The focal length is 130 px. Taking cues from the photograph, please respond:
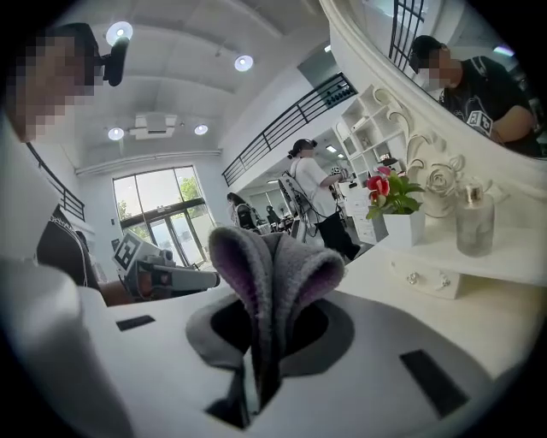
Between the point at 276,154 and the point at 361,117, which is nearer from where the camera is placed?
the point at 361,117

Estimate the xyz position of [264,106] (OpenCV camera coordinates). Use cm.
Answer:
(-28.2, -370.8, 356.1)

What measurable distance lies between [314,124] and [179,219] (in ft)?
18.624

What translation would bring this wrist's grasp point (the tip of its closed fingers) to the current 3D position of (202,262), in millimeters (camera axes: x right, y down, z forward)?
(-2825, 1797, 4586)

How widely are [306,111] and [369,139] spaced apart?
2.536m

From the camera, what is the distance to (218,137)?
515.3 cm

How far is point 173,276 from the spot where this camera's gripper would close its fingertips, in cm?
15.2

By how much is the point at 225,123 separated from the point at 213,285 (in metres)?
6.181

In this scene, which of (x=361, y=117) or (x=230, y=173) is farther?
(x=230, y=173)

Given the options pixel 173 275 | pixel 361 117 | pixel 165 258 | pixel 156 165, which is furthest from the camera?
pixel 156 165

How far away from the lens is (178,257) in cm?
411.2

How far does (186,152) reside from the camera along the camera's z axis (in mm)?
4326

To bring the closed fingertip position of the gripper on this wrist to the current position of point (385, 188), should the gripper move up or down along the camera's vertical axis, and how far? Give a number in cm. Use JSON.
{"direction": "up", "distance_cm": 10.5}

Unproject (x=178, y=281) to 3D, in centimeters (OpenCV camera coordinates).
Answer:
(-14.1, 9.7, 15.4)

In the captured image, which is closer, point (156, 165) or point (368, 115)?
point (368, 115)

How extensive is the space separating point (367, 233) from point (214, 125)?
20.530 ft

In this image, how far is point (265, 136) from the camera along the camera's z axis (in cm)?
398.5

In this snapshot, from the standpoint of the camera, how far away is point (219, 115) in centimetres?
408.3

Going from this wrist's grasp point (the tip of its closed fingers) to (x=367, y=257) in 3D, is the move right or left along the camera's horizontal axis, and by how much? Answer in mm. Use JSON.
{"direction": "right", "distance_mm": 312}

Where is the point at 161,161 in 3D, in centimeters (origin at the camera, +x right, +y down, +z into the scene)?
(-435.1, -215.5, 385.1)

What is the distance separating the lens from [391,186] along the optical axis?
0.186 meters

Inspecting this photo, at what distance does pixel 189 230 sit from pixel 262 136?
178.87 inches

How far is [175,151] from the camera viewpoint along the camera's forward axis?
3.960 m

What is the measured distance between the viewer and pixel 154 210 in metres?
3.690

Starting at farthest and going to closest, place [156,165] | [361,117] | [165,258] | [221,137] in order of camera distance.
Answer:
[221,137] → [156,165] → [361,117] → [165,258]

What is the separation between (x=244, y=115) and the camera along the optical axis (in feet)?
13.452

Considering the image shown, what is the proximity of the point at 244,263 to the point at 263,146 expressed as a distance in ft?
15.917
